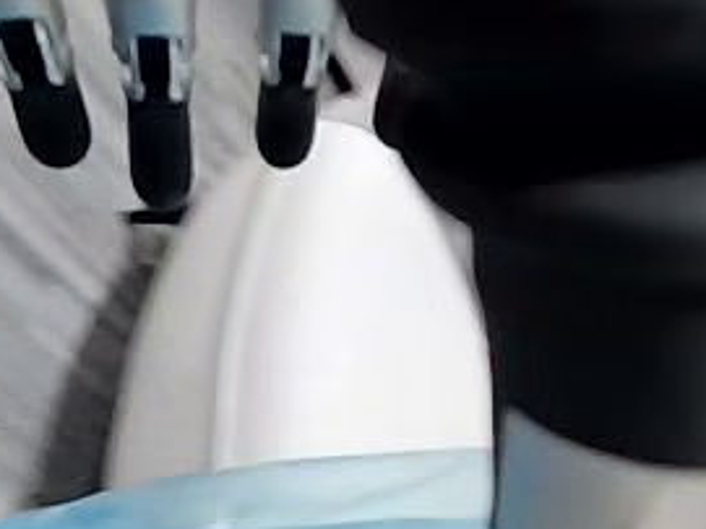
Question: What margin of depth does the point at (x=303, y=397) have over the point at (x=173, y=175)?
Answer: 43.8 cm

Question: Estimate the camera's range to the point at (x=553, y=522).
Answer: 6.7 cm

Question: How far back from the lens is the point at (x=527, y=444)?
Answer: 6.6 cm

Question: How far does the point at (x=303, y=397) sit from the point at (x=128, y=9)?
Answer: 50.0 cm

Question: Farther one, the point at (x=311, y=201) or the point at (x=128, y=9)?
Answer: The point at (x=311, y=201)

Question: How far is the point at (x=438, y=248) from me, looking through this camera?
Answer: 104.9 cm

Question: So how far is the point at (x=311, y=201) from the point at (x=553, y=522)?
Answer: 73.2 cm

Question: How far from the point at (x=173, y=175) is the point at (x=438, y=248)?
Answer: 87.6 cm

